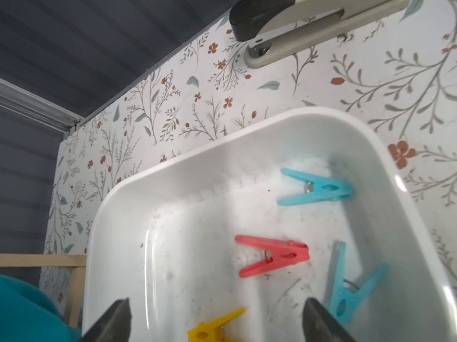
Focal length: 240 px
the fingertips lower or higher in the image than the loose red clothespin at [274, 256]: lower
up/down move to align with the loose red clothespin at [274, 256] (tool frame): 60 mm down
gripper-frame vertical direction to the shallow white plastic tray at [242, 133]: up
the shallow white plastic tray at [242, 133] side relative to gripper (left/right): right
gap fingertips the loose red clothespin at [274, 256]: 118 mm
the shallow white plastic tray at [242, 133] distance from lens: 181 mm
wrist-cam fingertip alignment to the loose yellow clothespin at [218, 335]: 3 mm to the right; 115 mm down
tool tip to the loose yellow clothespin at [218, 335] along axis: 61 mm
